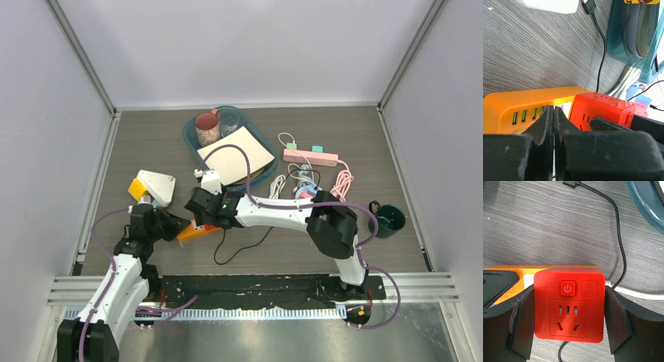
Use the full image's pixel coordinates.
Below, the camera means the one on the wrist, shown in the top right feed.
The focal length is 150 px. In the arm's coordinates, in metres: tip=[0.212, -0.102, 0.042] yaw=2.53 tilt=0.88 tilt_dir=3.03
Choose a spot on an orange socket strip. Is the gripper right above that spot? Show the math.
Orange socket strip: at (522, 106)
Spot straight below the gripper: (529, 95)
Offset right in the image ~ -0.032 m
Offset up in the image ~ 0.016 m, after correcting for the viewing angle (in raw pixels, the point is below the landing spot)
Image right, in the arm's axes = (cos(yaw), sin(yaw)) = (cos(2.53), sin(2.53)) = (-0.819, 0.574)
Image up, in the arm's axes = (-sin(yaw), cos(yaw)) = (-0.574, -0.819)
Move = offset right * image right + offset up * image up = -0.032 * (-0.819, 0.574) + 0.016 * (-0.574, -0.819) = (0.017, -0.031) m
Goal = tip + move = (0.212, -0.102) + (0.017, -0.031) = (0.229, -0.133) m
Length of the move = sqrt(0.017**2 + (-0.031)**2) = 0.035 m
Lined up (within 0.02 m)? 0.035 >= 0.02, so no
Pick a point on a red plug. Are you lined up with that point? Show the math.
Red plug: at (602, 108)
Spot straight below the gripper: (529, 95)
Offset right in the image ~ 0.045 m
Offset up in the image ~ -0.009 m
Image right, in the arm's axes = (cos(yaw), sin(yaw)) = (cos(2.53), sin(2.53)) = (-0.819, 0.574)
Image up, in the arm's axes = (-sin(yaw), cos(yaw)) = (-0.574, -0.819)
Move = offset right * image right + offset up * image up = 0.045 * (-0.819, 0.574) + (-0.009) * (-0.574, -0.819) = (-0.032, 0.033) m
Goal = tip + move = (0.212, -0.102) + (-0.032, 0.033) = (0.180, -0.069) m
Length of the move = sqrt((-0.032)**2 + 0.033**2) = 0.046 m
Lined up (within 0.02 m)? 0.046 >= 0.02, so no
